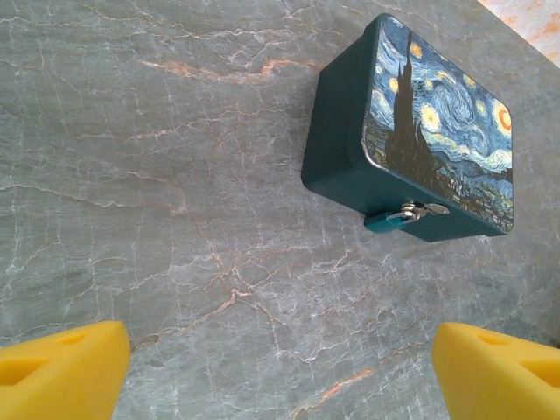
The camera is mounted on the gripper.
- From where this photo was taken, how far away is the padlock at (387, 221)?
- about 0.286 m
- From this vantage point, how far off is the surface at (269, 241)?
- about 0.252 m
- Answer this for the image: the surface at (357, 274) closer to the camera than the surface at (62, 237)? Yes or no?
- no
- the camera and the surface at (547, 272) less than 0.29 m apart? Yes or no?
- no
